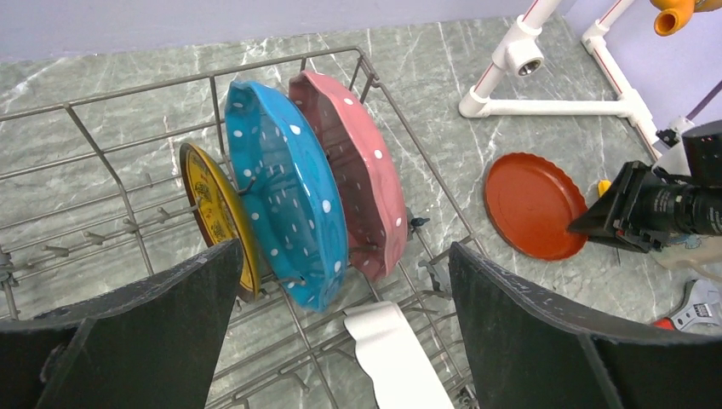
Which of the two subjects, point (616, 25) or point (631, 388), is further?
point (616, 25)

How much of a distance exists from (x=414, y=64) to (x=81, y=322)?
2.072ft

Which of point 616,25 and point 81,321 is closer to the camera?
point 81,321

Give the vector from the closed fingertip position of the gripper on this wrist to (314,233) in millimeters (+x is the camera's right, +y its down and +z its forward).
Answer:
(-22, -1, 82)

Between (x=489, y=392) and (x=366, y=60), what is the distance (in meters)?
0.334

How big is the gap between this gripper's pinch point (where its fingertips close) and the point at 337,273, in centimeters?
10.2

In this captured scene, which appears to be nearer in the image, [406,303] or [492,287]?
[492,287]

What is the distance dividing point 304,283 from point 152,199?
226 mm

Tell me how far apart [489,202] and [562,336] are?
0.479 m

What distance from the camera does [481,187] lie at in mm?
547

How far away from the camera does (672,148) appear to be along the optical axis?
18.11 inches

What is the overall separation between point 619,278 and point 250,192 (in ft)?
1.753

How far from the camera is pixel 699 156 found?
36.8cm

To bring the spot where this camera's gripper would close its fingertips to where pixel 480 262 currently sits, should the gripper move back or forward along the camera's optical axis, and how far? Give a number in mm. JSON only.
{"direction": "back", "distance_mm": 34}

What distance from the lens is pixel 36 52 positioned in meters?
0.457

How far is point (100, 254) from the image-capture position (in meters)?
0.387

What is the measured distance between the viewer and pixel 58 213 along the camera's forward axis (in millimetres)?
393

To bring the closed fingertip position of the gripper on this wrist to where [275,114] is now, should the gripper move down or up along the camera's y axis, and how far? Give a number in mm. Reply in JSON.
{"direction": "up", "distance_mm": 76}

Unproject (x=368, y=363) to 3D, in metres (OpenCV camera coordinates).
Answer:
(0.006, 0.113, 0.264)

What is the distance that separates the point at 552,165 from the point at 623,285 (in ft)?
0.669

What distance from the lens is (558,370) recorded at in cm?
6.7

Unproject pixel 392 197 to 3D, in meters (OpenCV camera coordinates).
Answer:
(0.022, -0.007, 0.255)

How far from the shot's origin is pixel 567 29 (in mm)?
785

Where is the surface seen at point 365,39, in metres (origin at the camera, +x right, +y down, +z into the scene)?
(0.010, -0.283, 0.621)

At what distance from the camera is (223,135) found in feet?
1.575

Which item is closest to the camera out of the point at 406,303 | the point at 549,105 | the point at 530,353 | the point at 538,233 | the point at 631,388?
the point at 631,388

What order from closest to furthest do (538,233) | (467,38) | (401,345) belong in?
(401,345), (538,233), (467,38)
